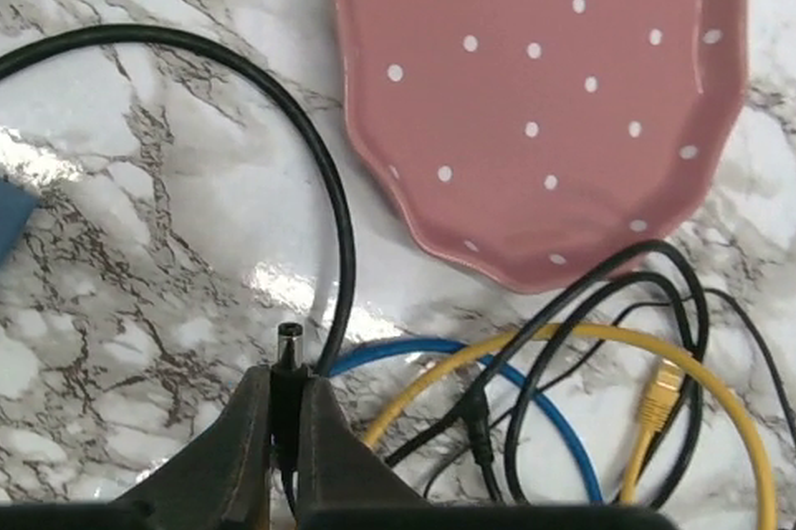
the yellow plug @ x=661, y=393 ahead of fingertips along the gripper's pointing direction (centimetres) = 9.1
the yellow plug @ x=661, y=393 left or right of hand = right
